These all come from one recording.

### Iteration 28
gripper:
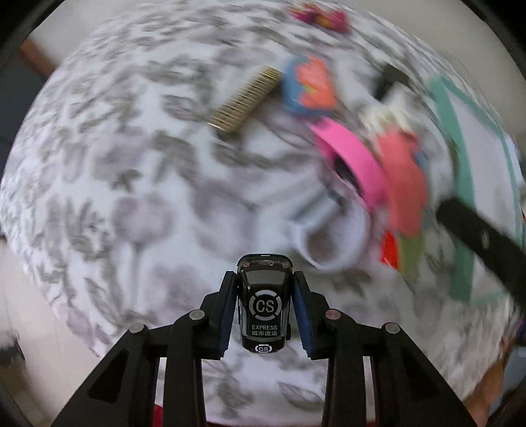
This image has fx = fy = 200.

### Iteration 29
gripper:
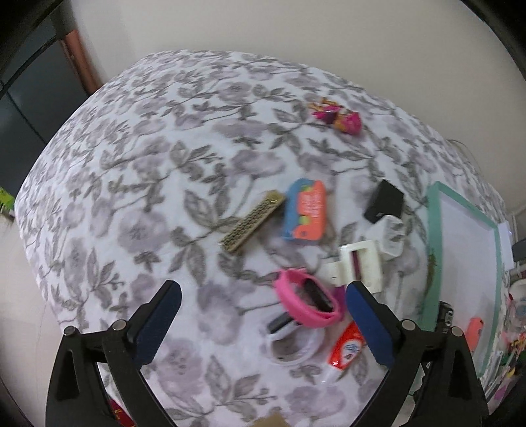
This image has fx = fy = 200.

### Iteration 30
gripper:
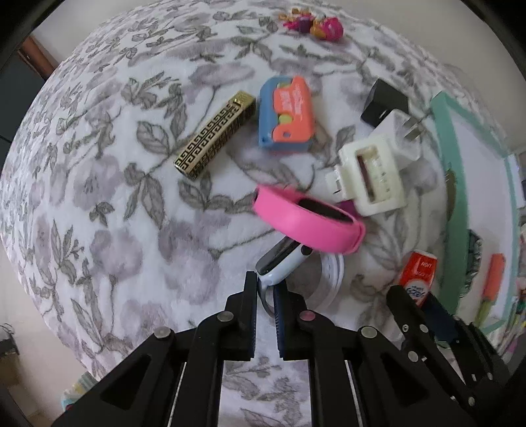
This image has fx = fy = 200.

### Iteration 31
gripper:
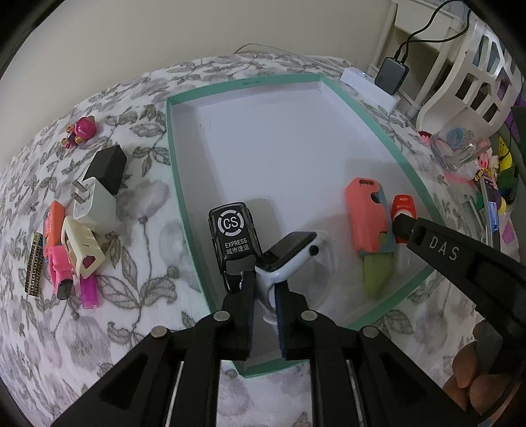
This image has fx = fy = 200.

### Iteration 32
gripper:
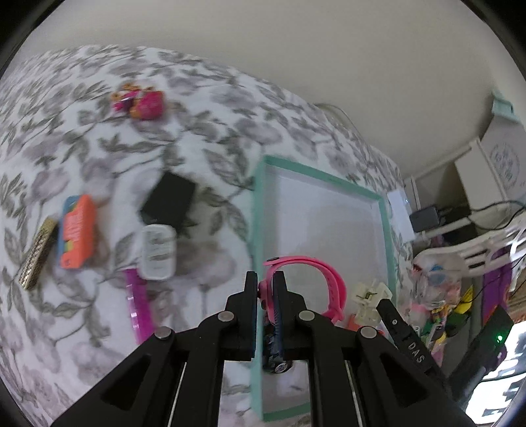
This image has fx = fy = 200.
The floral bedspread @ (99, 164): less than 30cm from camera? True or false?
True.
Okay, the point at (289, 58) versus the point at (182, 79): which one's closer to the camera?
The point at (182, 79).
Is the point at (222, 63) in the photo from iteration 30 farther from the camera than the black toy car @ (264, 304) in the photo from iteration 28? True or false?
True.
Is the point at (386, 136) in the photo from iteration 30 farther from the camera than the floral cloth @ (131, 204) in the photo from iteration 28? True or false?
False.
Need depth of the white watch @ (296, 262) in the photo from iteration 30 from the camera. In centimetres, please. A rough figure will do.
10cm.
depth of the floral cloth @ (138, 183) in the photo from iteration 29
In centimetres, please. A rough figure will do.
24cm.
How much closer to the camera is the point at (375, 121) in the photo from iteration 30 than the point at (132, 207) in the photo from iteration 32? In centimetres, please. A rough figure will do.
3cm.
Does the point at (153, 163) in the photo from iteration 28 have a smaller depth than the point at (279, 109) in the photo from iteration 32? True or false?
True.
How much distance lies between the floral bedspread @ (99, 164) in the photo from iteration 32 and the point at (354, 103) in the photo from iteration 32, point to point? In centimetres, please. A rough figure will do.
49cm.
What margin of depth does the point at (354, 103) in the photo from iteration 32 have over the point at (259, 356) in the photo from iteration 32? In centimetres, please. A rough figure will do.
20cm.
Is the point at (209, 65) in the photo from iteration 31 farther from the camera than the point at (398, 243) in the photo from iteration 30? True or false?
True.
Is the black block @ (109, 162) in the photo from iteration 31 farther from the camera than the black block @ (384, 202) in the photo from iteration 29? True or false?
False.
